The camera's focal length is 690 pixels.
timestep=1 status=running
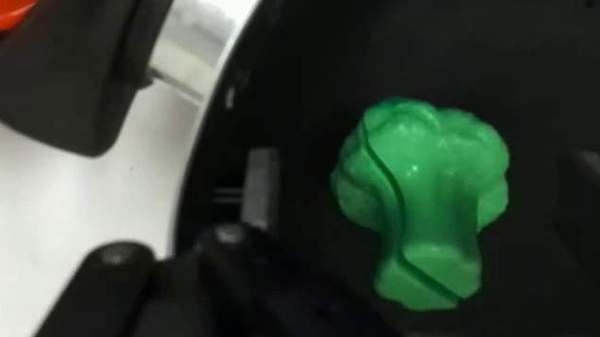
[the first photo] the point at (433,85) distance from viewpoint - 225 mm
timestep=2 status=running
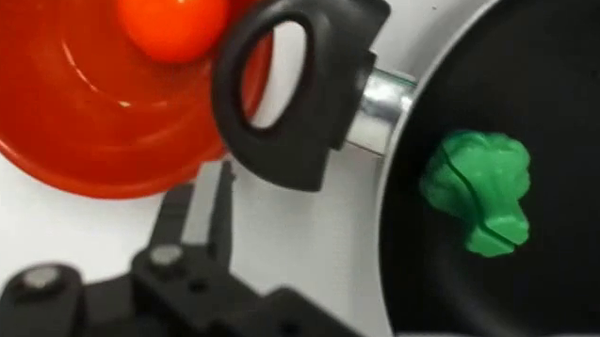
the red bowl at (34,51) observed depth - 363 mm
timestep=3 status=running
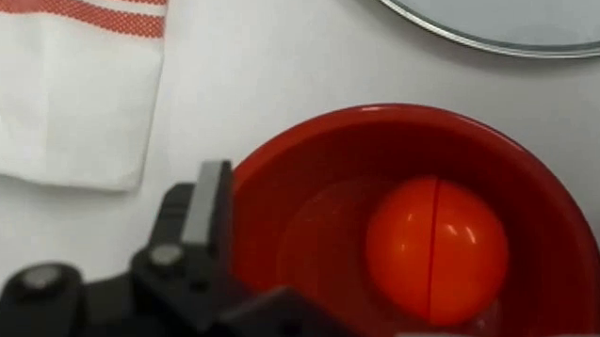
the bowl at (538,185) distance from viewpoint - 257 mm
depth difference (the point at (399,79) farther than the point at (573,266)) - 43 mm
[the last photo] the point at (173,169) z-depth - 320 mm
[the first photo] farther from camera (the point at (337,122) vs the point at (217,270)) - The point at (337,122)
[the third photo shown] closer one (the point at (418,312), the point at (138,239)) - The point at (418,312)
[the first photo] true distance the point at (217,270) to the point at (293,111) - 95 mm
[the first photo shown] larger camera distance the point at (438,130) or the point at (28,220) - The point at (28,220)
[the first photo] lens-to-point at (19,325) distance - 289 mm
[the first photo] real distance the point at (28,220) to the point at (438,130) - 173 mm
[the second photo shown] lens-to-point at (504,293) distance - 370 mm
